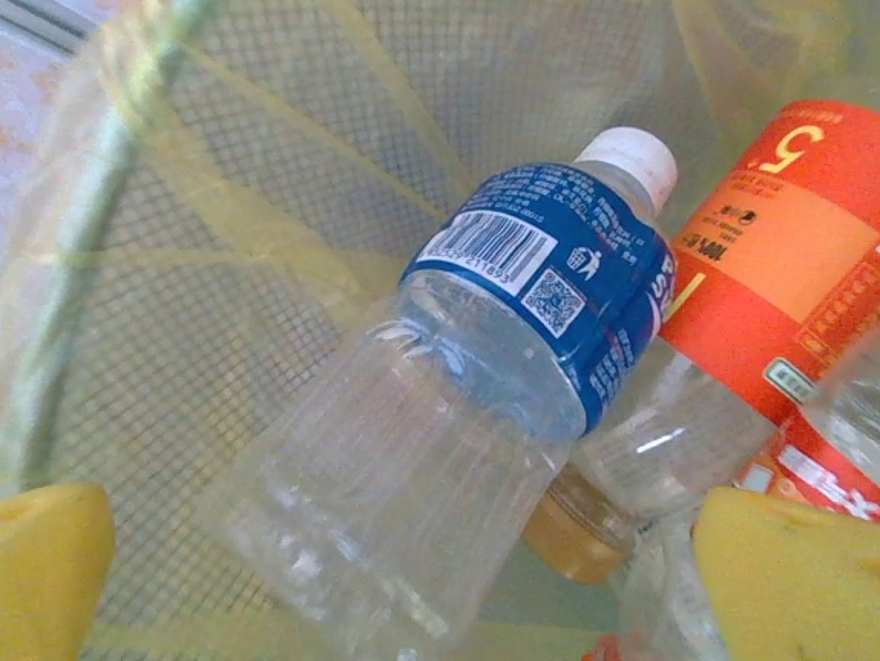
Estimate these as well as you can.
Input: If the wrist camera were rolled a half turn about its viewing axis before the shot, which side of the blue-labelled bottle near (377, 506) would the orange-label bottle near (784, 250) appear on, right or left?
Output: Left
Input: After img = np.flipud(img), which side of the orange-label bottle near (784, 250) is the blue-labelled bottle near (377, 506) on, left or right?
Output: Left
